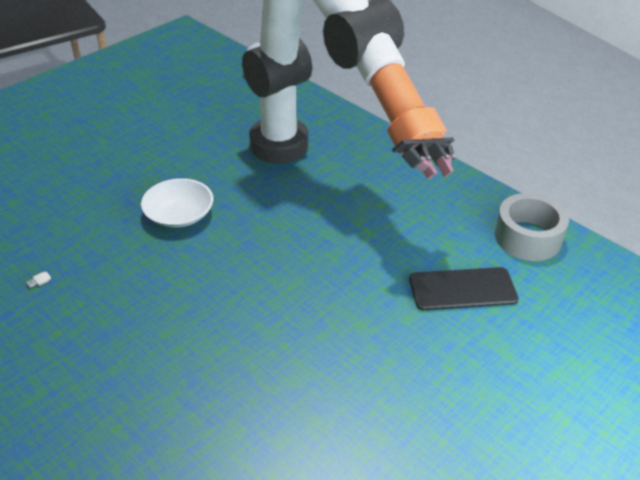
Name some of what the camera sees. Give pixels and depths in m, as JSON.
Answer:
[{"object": "phone", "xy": [463, 288], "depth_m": 1.090}]

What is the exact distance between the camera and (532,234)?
111.8cm

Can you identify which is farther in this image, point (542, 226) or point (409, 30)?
point (409, 30)

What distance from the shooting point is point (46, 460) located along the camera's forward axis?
887 millimetres

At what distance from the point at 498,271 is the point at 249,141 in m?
0.492

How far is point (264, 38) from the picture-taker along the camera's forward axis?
1177mm

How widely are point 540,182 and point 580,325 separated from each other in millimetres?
1761

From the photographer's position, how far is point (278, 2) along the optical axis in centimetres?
111.6

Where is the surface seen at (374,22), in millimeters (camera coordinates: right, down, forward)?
(75, -299, 1047)

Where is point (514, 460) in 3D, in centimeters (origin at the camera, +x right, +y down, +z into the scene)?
(22.9, 26.0, 89.6)

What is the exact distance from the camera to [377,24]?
1.049 m

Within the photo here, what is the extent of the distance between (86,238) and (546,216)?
0.712 meters

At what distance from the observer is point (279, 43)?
3.838 feet

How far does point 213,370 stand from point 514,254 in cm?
48.5

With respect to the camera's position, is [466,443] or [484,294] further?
[484,294]

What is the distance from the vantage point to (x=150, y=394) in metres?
0.957

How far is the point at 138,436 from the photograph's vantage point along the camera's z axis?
912mm

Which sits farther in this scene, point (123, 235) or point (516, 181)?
point (516, 181)
